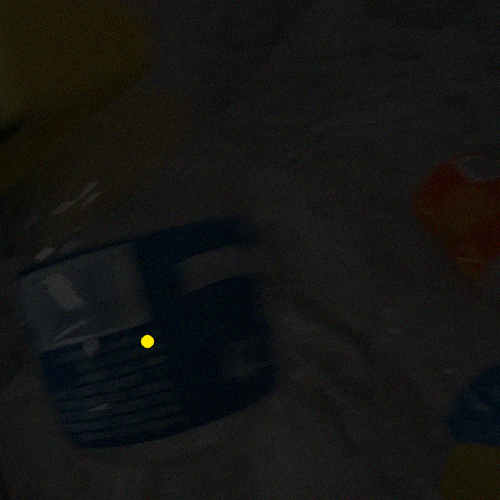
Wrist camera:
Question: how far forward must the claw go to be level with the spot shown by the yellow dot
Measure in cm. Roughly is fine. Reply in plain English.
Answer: 3cm or so.

